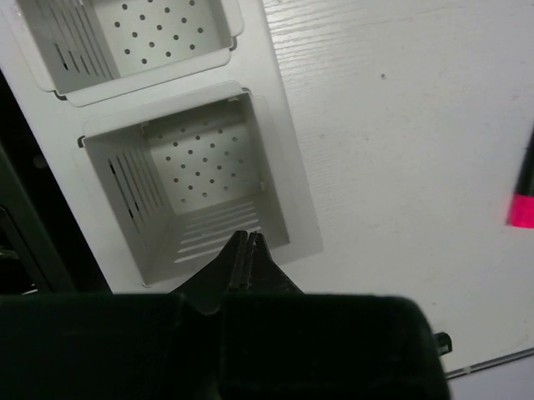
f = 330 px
The white container at (88, 49) is to the right of the end effector, true? True or false?
False
Camera view: the pink-ended highlighter at (521, 210) left or right of the gripper?
Right
distance from camera to the white container at (88, 49)?
Around 18.5 cm
If the hand keeps moving straight where it points, how far until the fingertips are level with the pink-ended highlighter at (521, 210)?
Around 11.4 cm
